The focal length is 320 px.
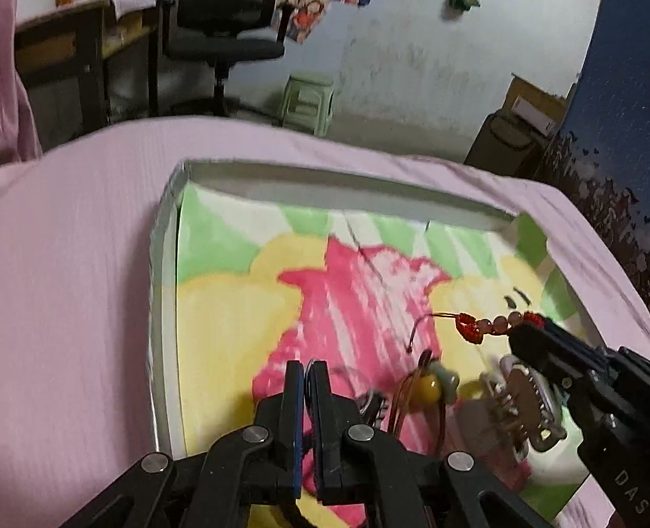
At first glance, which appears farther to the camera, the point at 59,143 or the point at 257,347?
the point at 59,143

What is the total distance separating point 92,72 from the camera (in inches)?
18.41

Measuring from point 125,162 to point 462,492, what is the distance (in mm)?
298

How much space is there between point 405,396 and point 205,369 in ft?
0.320

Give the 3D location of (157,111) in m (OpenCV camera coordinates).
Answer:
(-0.900, -0.863, 1.456)

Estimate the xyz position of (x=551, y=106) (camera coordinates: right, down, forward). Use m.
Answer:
(1.052, -0.748, 1.078)

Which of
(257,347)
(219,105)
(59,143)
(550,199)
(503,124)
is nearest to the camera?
(257,347)

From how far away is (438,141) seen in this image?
2.310 m

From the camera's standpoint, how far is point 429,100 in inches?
80.12

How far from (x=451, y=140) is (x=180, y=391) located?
2706 mm

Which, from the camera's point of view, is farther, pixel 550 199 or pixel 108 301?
pixel 550 199

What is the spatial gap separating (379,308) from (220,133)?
0.804 ft

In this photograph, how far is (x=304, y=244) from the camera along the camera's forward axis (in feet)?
0.679

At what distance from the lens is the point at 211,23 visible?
1156mm

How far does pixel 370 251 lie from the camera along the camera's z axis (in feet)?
0.732

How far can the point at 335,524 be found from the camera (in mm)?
94

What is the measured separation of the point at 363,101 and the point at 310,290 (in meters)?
2.081

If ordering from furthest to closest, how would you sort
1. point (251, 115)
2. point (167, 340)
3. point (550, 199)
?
point (251, 115) → point (550, 199) → point (167, 340)

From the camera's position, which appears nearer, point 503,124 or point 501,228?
point 501,228

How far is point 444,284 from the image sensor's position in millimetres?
228

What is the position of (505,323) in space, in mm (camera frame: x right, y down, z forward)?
(85, 26, 133)

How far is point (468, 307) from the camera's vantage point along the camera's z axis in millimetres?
219

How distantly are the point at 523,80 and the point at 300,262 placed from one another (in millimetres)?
1719
